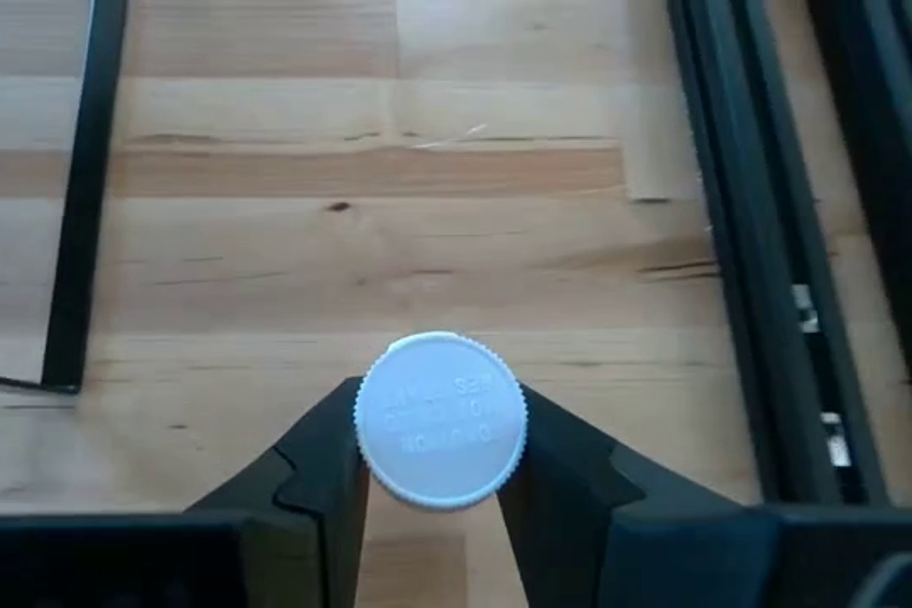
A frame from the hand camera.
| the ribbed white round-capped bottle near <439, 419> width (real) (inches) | 1 |
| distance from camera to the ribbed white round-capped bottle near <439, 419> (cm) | 8 |
